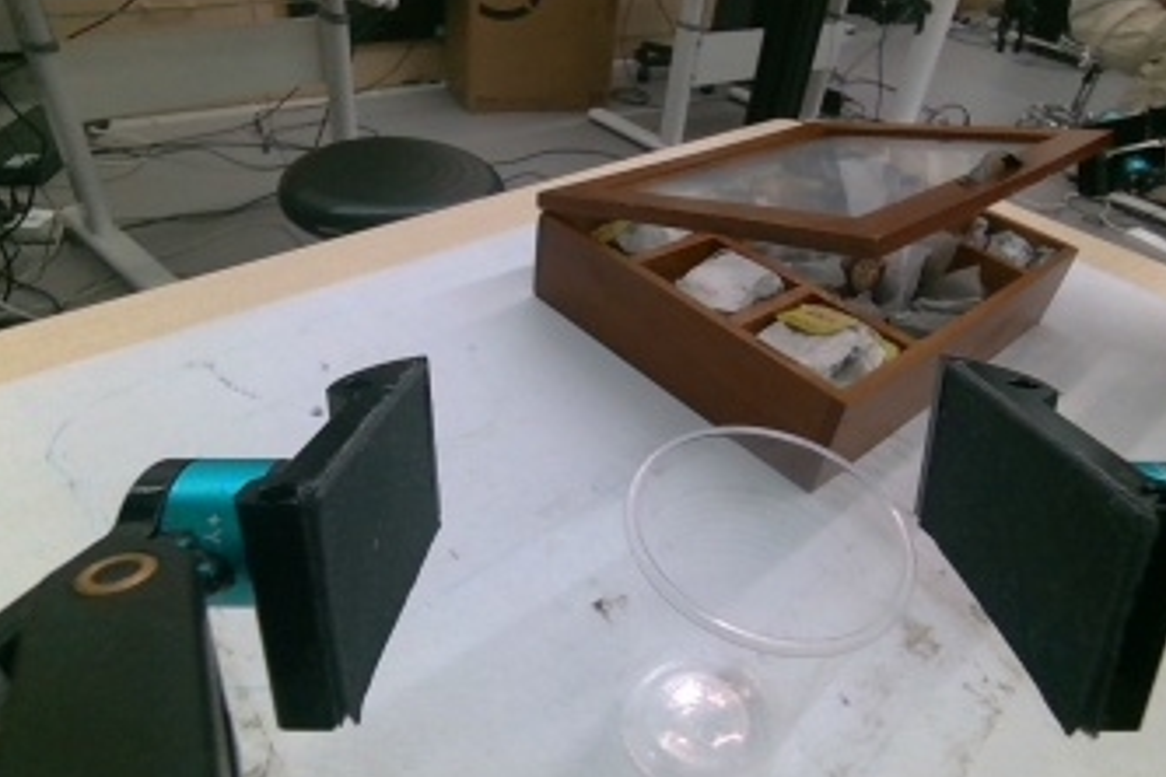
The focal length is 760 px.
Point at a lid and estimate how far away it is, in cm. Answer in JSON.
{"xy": [842, 187], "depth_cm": 38.9}
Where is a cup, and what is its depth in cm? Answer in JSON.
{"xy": [768, 540], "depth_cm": 22.0}
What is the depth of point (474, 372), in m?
0.368
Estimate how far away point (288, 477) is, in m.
0.073
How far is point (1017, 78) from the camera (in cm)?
346.8
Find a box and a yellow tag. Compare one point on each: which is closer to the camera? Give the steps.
Box: at (533, 26), depth ≈ 250.1 cm
Yellow tag: at (810, 320), depth ≈ 34.4 cm
Compare the depths: 34.4 < 250.1
Answer: yellow tag
